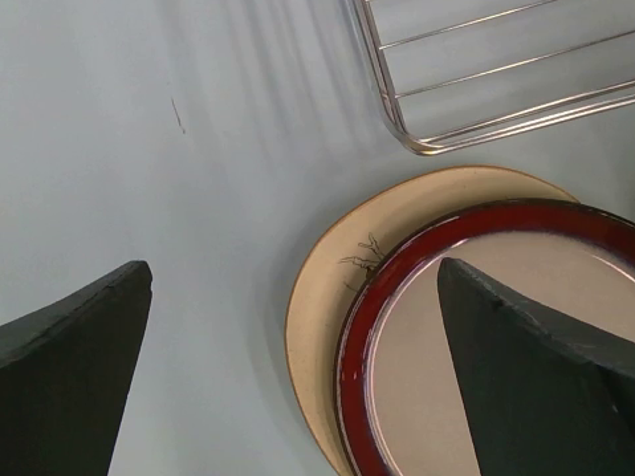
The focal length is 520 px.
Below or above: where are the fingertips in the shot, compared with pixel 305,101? below
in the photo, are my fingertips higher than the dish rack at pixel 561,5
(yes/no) no
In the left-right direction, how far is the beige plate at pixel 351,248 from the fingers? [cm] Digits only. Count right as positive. 3.3
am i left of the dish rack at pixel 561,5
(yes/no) yes
